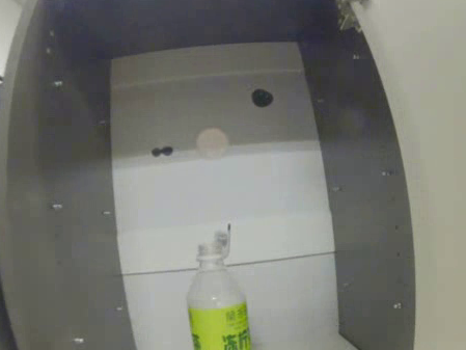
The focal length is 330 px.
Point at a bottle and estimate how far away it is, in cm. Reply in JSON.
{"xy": [218, 308], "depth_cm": 32.7}
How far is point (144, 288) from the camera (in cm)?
55.6
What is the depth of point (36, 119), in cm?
30.7
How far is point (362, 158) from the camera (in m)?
0.40
